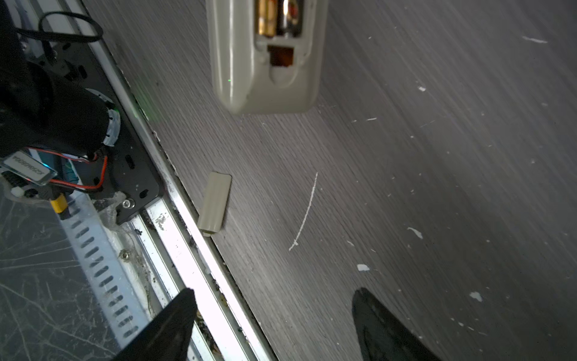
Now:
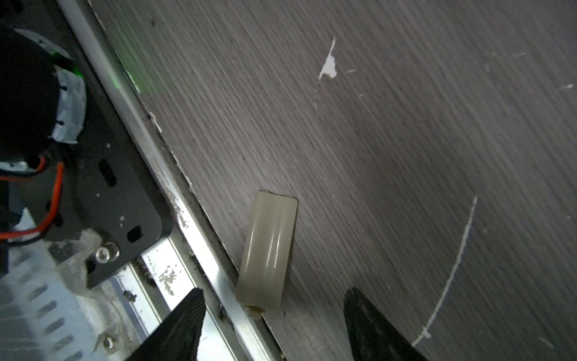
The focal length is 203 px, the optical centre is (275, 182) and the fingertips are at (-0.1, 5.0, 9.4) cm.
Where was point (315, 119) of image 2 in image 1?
[241, 135]
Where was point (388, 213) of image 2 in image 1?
[276, 182]
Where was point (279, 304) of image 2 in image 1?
[220, 229]
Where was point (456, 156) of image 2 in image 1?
[307, 153]
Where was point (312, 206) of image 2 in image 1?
[239, 179]
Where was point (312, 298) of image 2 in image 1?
[238, 227]
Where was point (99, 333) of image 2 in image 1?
[119, 251]
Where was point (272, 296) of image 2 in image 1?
[216, 224]
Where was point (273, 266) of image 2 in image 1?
[217, 209]
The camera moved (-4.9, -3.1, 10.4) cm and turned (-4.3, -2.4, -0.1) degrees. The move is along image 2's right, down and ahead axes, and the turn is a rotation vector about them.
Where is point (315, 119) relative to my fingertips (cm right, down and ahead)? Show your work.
In image 1: (241, 135)
Lens distortion: small
Without the rotation = (241, 135) rotated by (4.3, 2.4, 0.1) degrees = (249, 119)
Shift in x = 249 - 315 = -66 px
Pixels from centre = 249 - 275 = -26 px
Depth = (focal length * move right - pixels from centre * move ahead) / shift = (203 * (-4.9) - (-26) * 10.4) / (-66) = (-994.7 - (-270.4)) / (-66) = -724.3 / (-66) = 11.0 cm
Right of the camera: about 2.2 cm
Down from the camera: about -3.2 cm
Offset = (right, down, depth) - fingertips = (2.2, -3.2, 11.0) - (-0.1, 5.0, 9.4) = (2.3, -8.2, 1.6) cm
Would closing now pinch that exact spot? no
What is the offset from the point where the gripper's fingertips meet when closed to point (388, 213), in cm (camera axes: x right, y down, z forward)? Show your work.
In image 1: (276, 182)
Lens distortion: small
Without the rotation = (276, 182) rotated by (4.3, 2.4, 0.1) degrees = (285, 167)
Shift in x = 285 - 388 = -103 px
Pixels from centre = 285 - 275 = 10 px
Depth = (focal length * move right - pixels from centre * move ahead) / shift = (203 * (-4.9) - 10 * 10.4) / (-103) = (-994.7 - 104) / (-103) = -1098.7 / (-103) = 10.7 cm
Right of the camera = (x - centre x) * depth / focal length = (388 - 275) * 10.7 / 203 = 6.0 cm
Down from the camera = (y - centre y) * depth / focal length = (213 - 182) * 10.7 / 203 = 1.6 cm
Offset = (right, down, depth) - fingertips = (6.0, 1.6, 10.7) - (-0.1, 5.0, 9.4) = (6.1, -3.4, 1.3) cm
Would closing now pinch that exact spot? no
